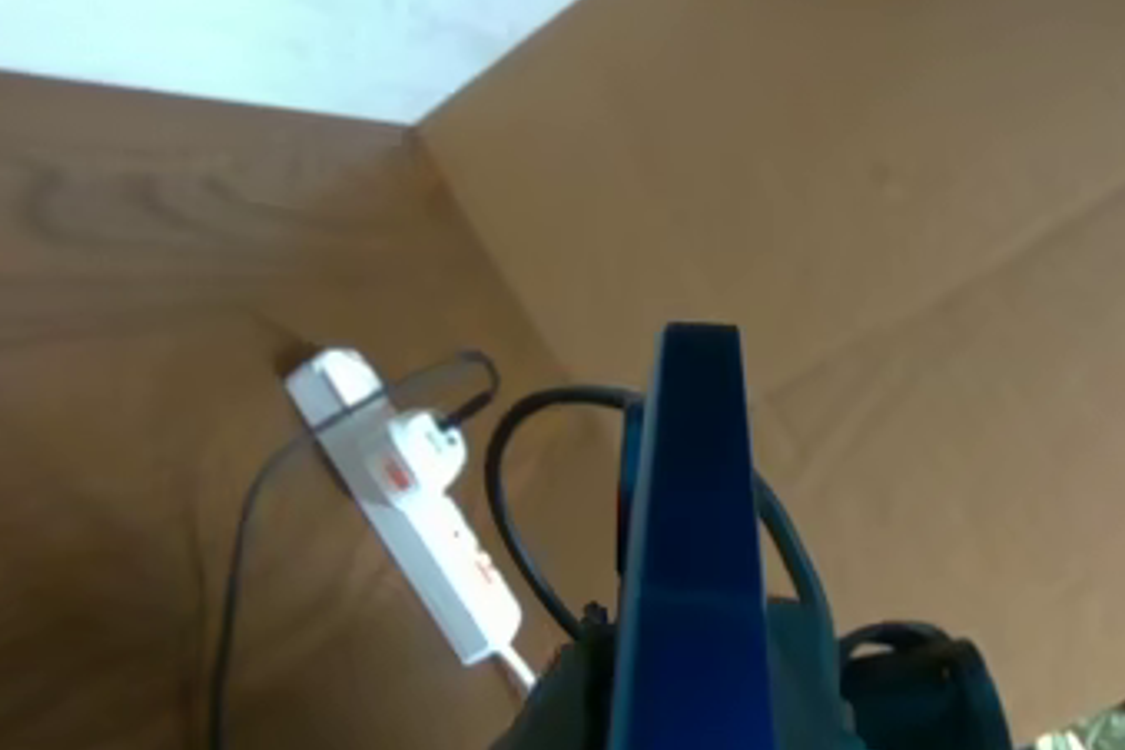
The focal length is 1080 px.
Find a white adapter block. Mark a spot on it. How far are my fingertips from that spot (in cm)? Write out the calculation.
Where the fingertips would meet: at (664, 701), depth ≈ 9.5 cm
White adapter block: at (396, 456), depth ≈ 62.2 cm
Ahead = object depth − fingertip depth = 62.2 − 9.5 = 52.7 cm
Right of the fingertips ≈ -16.0 cm
Down from the fingertips ≈ 4.5 cm
Distance = √(ahead² + right² + down²) = √(52.7² + (-16.0)² + 4.5²) = 55.3 cm
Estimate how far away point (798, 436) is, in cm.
102.7
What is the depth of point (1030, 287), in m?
0.96
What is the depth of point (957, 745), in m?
0.28
